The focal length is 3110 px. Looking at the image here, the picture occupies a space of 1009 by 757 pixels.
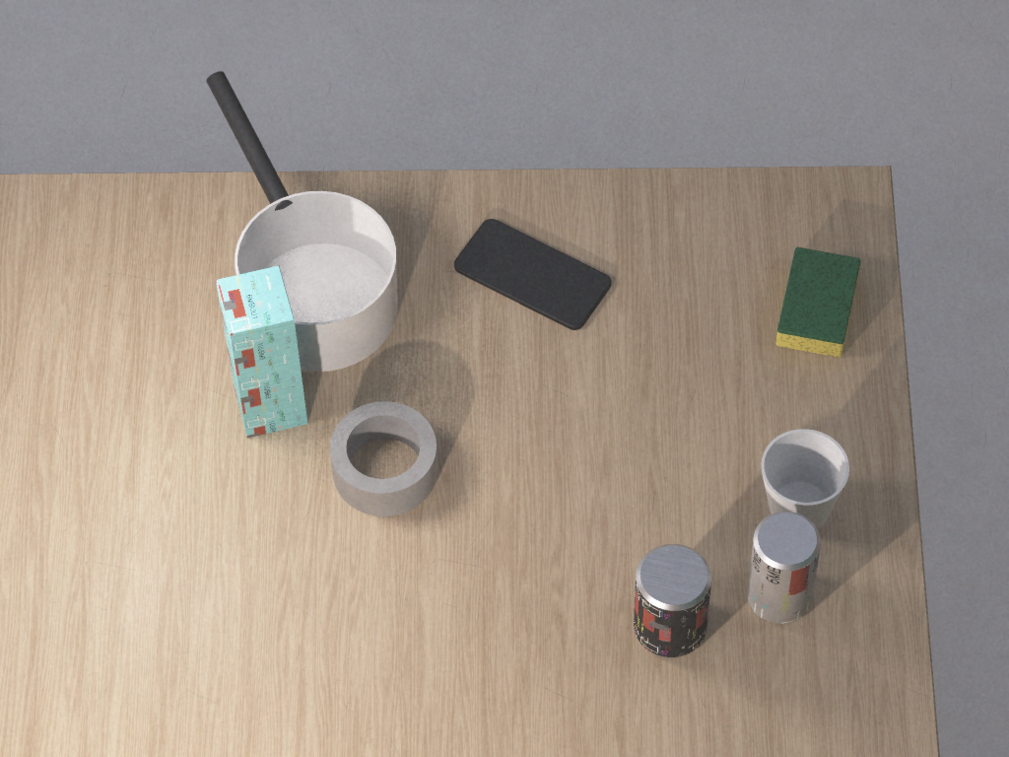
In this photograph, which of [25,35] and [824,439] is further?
[25,35]

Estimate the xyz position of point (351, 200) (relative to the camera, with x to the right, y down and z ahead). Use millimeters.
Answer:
(-163, -189, 3302)

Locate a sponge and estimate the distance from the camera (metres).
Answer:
(818, 302), 3.298 metres

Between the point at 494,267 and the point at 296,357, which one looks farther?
the point at 494,267

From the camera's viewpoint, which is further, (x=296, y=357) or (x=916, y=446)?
(x=916, y=446)

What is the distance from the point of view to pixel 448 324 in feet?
10.920

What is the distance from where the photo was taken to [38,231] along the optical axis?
3.400 metres

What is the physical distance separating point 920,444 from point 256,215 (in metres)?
1.096

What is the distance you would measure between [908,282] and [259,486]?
1.224 metres

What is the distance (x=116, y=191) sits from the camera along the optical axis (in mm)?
3427

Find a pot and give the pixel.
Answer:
(317, 256)

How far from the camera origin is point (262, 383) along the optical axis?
3177 millimetres

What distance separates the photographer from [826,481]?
10.477 feet

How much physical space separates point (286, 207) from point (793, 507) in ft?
2.093

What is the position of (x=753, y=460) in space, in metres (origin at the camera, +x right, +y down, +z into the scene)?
(0.259, 0.086, 3.234)

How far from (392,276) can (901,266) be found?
110.2cm

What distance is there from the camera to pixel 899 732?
10.067ft

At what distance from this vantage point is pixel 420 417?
3.212m

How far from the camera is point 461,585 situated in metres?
3.161
